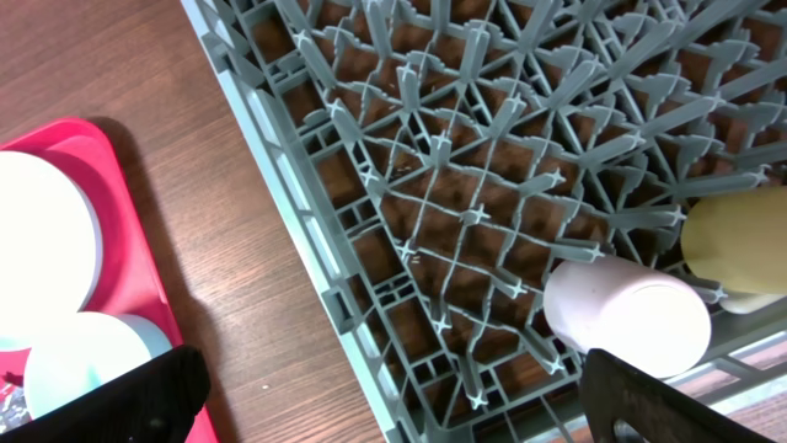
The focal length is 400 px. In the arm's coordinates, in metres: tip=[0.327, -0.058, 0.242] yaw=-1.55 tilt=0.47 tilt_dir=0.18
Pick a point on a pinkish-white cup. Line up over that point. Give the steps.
Pinkish-white cup: pixel (621, 308)
Spot straight below the gripper: (413, 272)
Gap right in the picture ≈ 0.115 m
Gap up in the picture ≈ -0.007 m
Picture right, in the arm's axes = (cos(yaw), sin(yaw)) = (cos(-1.55), sin(-1.55)) = (0.021, -1.000)
Picture up, in the arm's axes = (-sin(yaw), cos(yaw)) = (1.000, 0.021)
Move = gap right × picture right + gap up × picture up = 0.115 × (0.021, -1.000) + (-0.007) × (1.000, 0.021) = (-0.005, -0.115) m
New position = tip + move = (0.327, -0.058) + (-0.005, -0.115) = (0.322, -0.173) m
Distance to move = √((-0.005)² + (-0.115)²) = 0.115 m
Lined up to begin with (within 0.02 m)? 0.115 ≥ 0.02, so no
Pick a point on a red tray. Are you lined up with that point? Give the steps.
Red tray: pixel (69, 142)
Spot straight below the gripper: (413, 272)
Gap right in the picture ≈ -0.334 m
Gap up in the picture ≈ 0.117 m
Picture right, in the arm's axes = (cos(yaw), sin(yaw)) = (cos(-1.55), sin(-1.55)) = (0.021, -1.000)
Picture up, in the arm's axes = (-sin(yaw), cos(yaw)) = (1.000, 0.021)
Move = gap right × picture right + gap up × picture up = -0.334 × (0.021, -1.000) + 0.117 × (1.000, 0.021) = (0.110, 0.336) m
New position = tip + move = (0.327, -0.058) + (0.110, 0.336) = (0.437, 0.278) m
Distance to move = √(0.110² + 0.336²) = 0.354 m
Lined up (within 0.02 m)? 0.354 ≥ 0.02, so no
